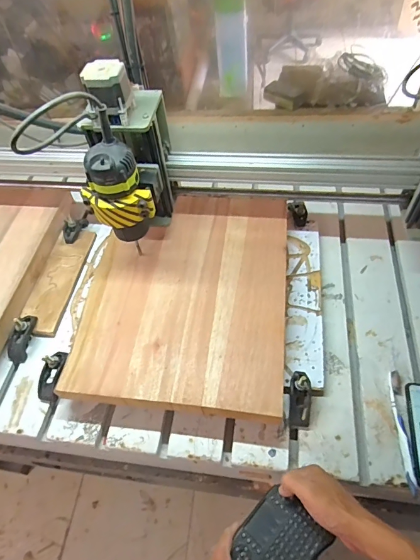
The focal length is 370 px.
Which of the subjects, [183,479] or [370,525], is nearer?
[370,525]

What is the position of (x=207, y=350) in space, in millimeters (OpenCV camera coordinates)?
(-5, 119, 627)

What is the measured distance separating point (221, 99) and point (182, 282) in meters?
0.779

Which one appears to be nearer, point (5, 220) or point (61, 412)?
point (61, 412)

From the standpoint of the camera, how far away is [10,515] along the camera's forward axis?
1.247 metres

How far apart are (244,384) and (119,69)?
0.494m

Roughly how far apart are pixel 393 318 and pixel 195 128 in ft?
2.457

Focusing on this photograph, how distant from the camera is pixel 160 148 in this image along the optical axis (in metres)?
0.626

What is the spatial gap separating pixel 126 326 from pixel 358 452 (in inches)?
17.02

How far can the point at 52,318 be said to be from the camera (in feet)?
2.431

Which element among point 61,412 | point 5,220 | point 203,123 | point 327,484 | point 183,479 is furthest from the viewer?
point 203,123

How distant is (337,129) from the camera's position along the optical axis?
104.0cm

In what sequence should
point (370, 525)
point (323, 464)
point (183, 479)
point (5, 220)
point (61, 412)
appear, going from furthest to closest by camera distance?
point (5, 220) > point (183, 479) > point (61, 412) > point (323, 464) > point (370, 525)

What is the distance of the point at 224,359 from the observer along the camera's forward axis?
0.615 metres

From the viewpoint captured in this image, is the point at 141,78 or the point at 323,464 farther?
the point at 141,78

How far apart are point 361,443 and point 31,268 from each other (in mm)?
696

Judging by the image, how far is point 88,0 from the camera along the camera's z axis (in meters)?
1.026

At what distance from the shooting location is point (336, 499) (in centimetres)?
46.0

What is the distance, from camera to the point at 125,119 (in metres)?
0.562

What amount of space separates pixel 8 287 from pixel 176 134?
0.642 metres

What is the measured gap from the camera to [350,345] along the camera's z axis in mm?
685

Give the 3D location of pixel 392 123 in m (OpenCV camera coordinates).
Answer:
(0.513, -0.440, 1.052)

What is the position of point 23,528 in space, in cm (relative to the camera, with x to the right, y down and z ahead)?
(-61.2, 81.4, 122.4)
